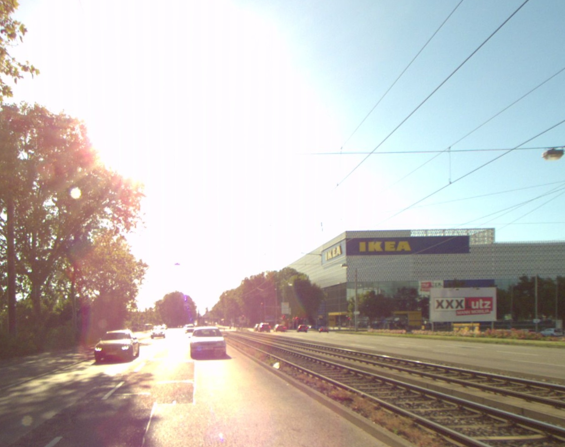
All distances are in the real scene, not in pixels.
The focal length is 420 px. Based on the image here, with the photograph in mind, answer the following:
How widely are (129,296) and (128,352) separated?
4837 cm

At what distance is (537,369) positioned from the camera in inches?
634

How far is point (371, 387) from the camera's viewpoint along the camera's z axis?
11.4 meters

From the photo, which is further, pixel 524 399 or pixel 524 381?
pixel 524 381

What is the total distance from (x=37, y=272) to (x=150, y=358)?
46.5 feet

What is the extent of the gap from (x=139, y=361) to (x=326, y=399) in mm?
12267

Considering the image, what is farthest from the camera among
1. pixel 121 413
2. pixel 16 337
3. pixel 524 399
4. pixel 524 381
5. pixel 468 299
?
pixel 468 299

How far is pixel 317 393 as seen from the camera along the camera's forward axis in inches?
384

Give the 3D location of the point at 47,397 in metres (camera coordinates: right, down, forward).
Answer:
(-5.72, 4.09, 8.85)

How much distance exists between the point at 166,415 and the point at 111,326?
170 ft

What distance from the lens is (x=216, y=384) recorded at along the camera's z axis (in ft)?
34.6

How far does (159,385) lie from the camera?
10.6 metres

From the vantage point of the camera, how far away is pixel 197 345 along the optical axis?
785 inches

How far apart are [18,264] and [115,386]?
63.1 ft

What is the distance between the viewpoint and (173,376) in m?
12.5

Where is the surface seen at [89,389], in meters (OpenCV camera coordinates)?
(-5.20, 4.31, 10.05)

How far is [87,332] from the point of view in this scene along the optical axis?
35160 millimetres

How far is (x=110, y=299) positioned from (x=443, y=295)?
41.6 m

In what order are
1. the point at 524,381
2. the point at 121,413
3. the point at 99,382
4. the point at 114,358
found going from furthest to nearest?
the point at 114,358
the point at 524,381
the point at 99,382
the point at 121,413

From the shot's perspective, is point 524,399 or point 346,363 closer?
point 524,399

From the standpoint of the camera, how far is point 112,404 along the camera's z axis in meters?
7.85

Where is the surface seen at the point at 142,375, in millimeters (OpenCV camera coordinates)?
(-4569, 4849, 12653)
